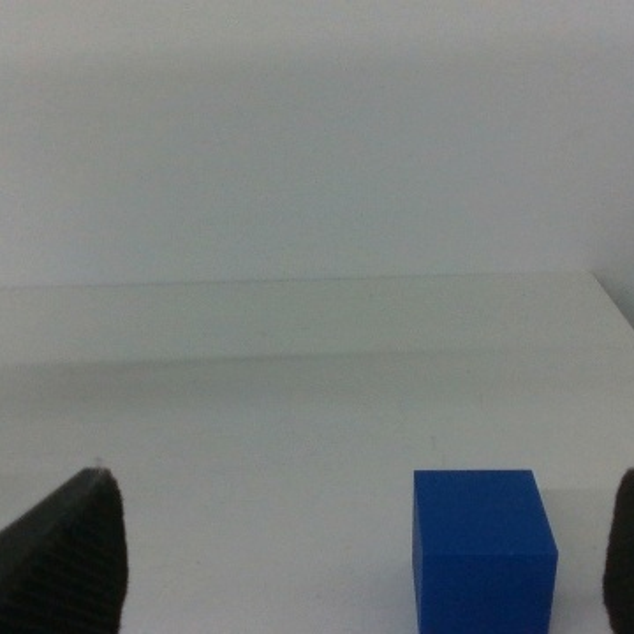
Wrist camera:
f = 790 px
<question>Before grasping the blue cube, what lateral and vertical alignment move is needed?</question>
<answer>Right 2.1 inches, then down 4.3 inches.</answer>
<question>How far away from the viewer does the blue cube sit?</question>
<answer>11.6 inches.</answer>
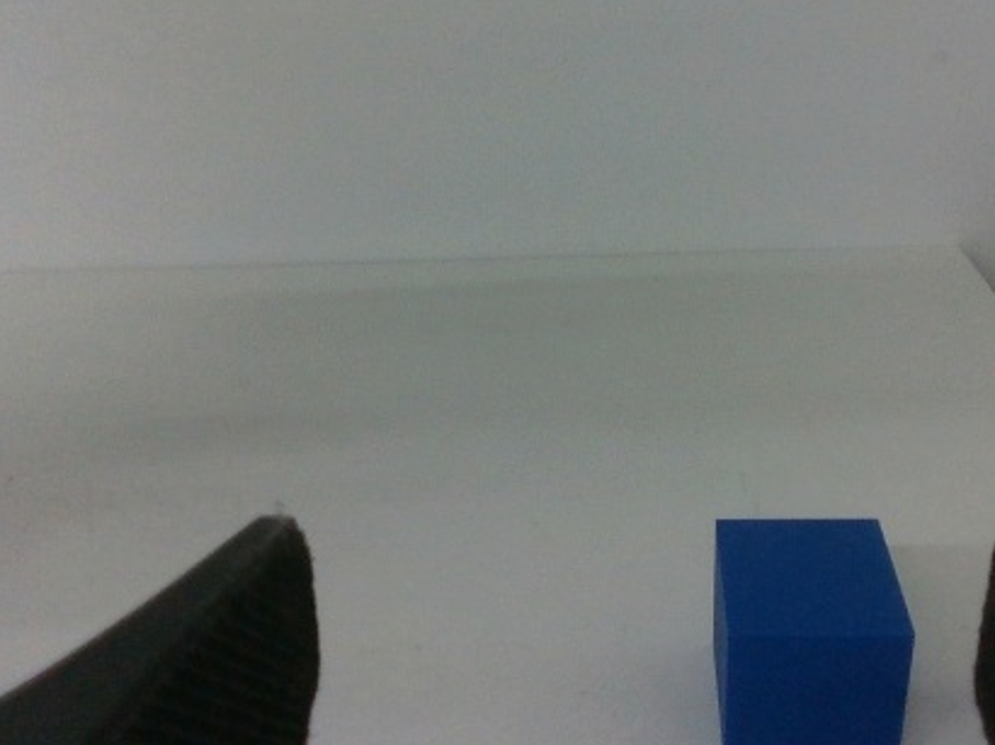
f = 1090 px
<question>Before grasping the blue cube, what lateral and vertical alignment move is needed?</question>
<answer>Right 2.1 inches, then down 4.3 inches.</answer>
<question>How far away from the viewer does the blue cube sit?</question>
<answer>11.6 inches.</answer>
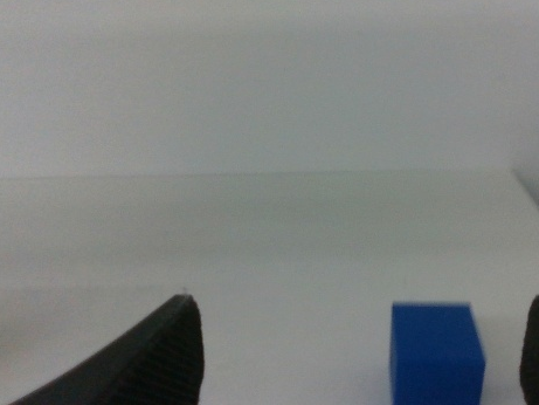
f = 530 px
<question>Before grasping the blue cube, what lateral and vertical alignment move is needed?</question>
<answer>Right 2.0 inches, then down 4.5 inches.</answer>
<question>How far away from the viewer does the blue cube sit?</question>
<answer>11.7 inches.</answer>
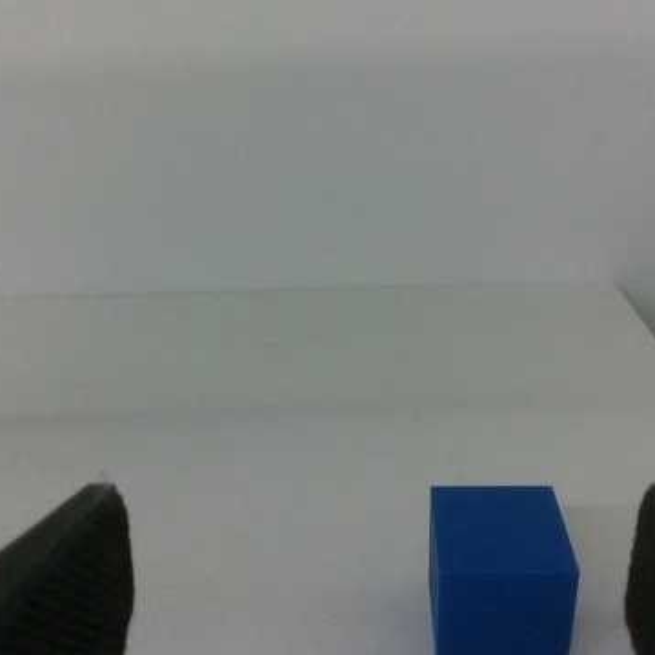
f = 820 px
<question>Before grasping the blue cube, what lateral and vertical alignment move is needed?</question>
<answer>Right 2.1 inches, then down 4.3 inches.</answer>
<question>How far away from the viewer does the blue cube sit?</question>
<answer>11.7 inches.</answer>
